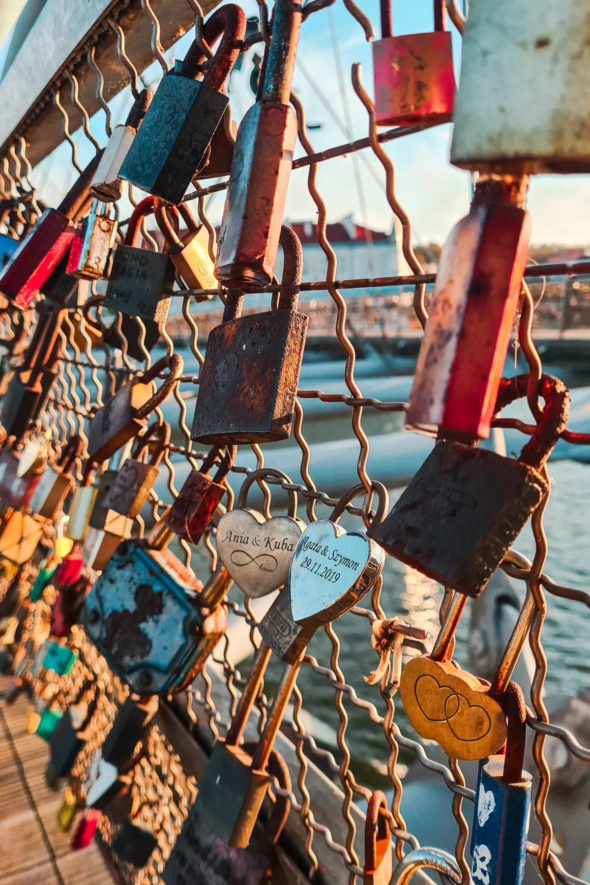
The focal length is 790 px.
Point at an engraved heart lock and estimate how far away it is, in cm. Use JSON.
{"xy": [334, 565], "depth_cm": 22.8}
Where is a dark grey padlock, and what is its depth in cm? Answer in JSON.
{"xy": [473, 499], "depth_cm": 16.9}
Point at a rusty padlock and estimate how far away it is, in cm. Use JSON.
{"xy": [471, 313], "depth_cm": 15.5}
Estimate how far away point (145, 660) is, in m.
0.322
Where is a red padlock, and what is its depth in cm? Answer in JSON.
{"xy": [199, 497], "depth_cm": 29.7}
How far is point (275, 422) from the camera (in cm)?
21.6
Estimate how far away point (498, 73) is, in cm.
14.5
